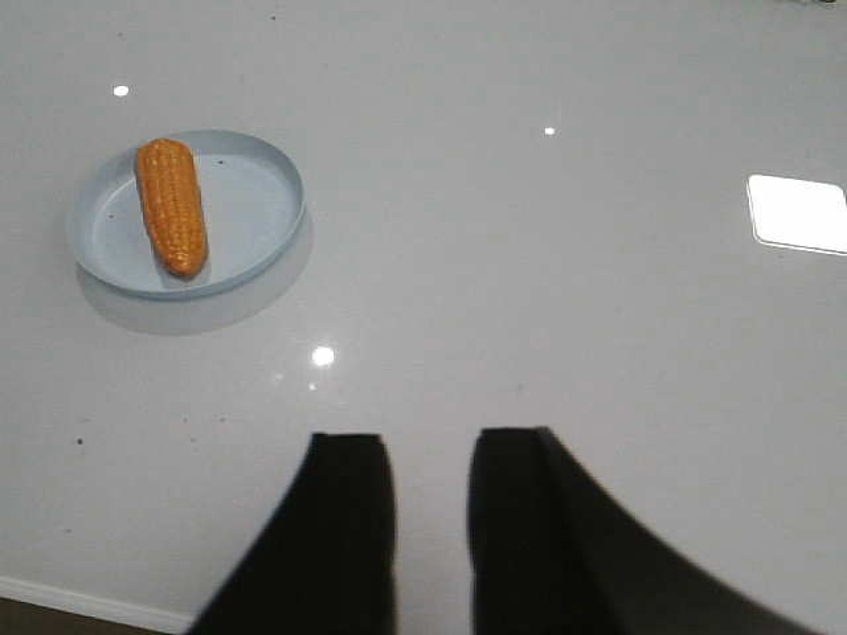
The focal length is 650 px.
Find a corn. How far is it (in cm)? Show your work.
Pixel: (166, 172)
Opposite edges: (143, 213), (200, 202)
Size in pixels = √((200 − 143)² + (213 − 202)²) = 58 px
Real size ≈ 4.2 cm
Distance = focal length × real size ÷ size in pixels = 650 × 4.2 ÷ 58 = 47.1 cm
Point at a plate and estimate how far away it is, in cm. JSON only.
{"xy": [252, 185], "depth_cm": 56.0}
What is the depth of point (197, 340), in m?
0.47
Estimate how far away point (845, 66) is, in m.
0.68
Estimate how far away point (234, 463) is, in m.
0.41
